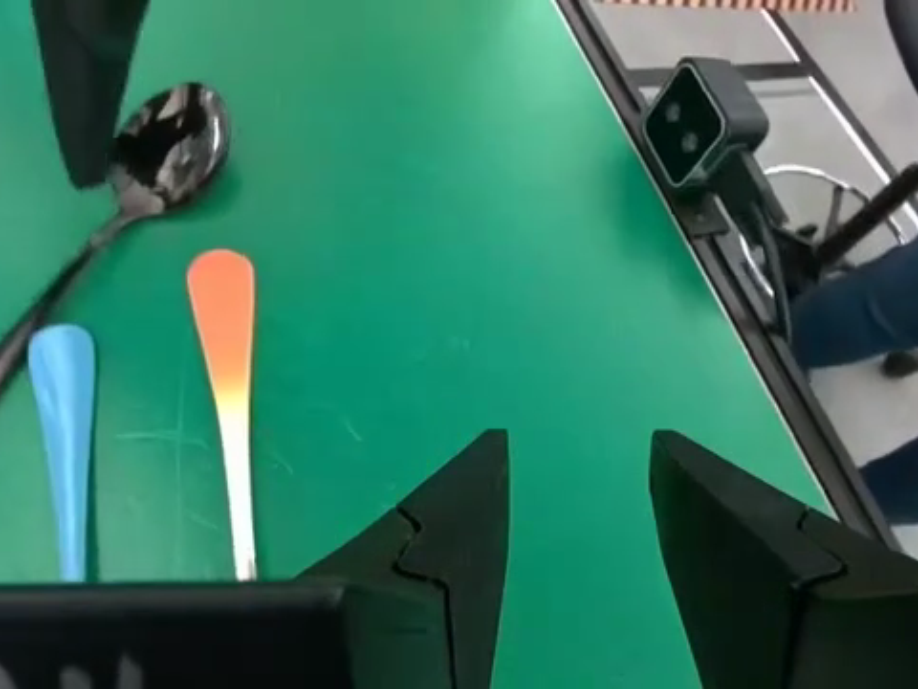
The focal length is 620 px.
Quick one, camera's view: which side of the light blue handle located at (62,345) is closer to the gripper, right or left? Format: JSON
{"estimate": "right"}
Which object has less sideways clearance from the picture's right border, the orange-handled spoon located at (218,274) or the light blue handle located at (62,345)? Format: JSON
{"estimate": "the orange-handled spoon"}
